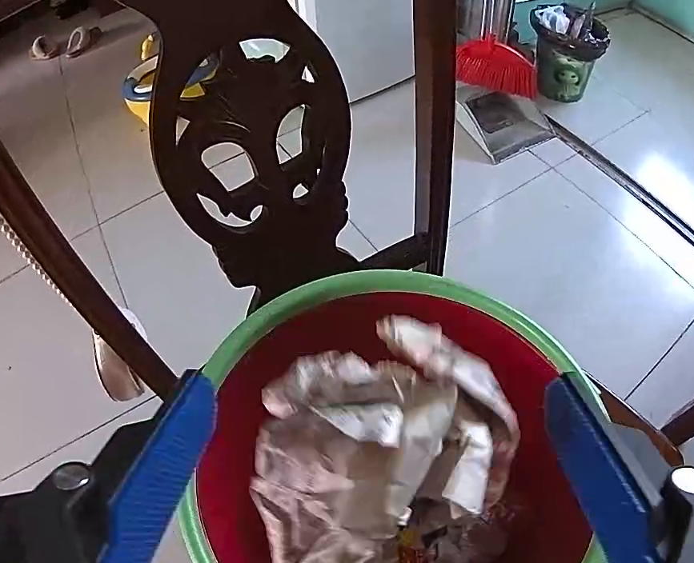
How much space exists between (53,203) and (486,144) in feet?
4.502

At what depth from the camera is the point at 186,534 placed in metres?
0.227

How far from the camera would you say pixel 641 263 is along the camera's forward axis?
44.05 inches

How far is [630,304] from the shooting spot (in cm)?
105.6

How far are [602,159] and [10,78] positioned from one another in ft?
8.915

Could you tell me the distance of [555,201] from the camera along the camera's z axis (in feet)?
4.111

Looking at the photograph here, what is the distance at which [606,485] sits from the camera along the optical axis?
0.076 metres

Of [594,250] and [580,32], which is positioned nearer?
[594,250]

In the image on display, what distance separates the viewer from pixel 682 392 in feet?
2.989

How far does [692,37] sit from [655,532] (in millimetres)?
2804

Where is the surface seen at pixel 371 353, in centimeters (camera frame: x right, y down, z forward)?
(1.7, 5.2, 35.3)

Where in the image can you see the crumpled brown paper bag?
(378, 456)

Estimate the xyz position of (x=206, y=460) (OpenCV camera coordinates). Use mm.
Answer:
(-83, 105, 268)

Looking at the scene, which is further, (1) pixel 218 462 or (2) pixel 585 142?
(2) pixel 585 142

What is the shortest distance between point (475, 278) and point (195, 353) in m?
0.663

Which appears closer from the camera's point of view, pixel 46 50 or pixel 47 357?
pixel 47 357

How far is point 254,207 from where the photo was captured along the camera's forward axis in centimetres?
39.6

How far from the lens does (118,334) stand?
35.6 cm
